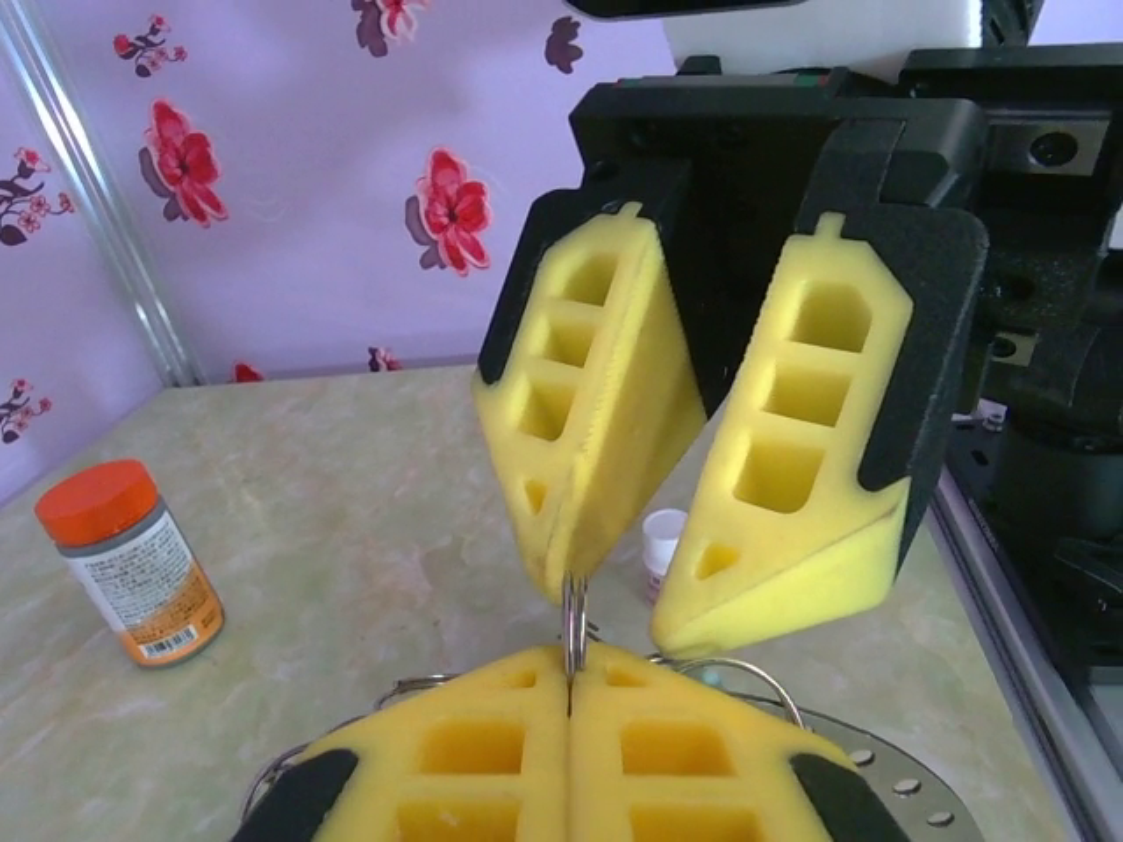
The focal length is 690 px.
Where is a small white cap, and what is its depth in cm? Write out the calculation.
Pixel: (664, 525)
Edges: (647, 567), (669, 510)
Size in the image = √((669 - 647)² + (567 - 510)²) = 61 px
True size ≈ 3.1 cm
Depth = focal length × true size / size in the image = 690 × 3.1 / 61 = 35.1 cm
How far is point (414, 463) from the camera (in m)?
0.533
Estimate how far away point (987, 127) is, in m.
0.100
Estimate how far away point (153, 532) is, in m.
0.356
